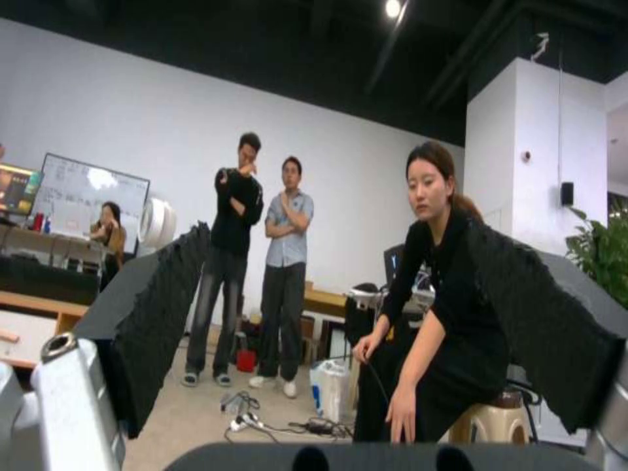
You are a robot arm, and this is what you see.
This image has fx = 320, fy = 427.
depth of the surface at (x=30, y=248) About 306 cm from the camera.
Need depth of the surface at (x=286, y=205) from the camera. I'd say 275 cm.
I need to know: is the surface at (x=278, y=349) over 200 cm from the camera? Reply YES or NO. YES
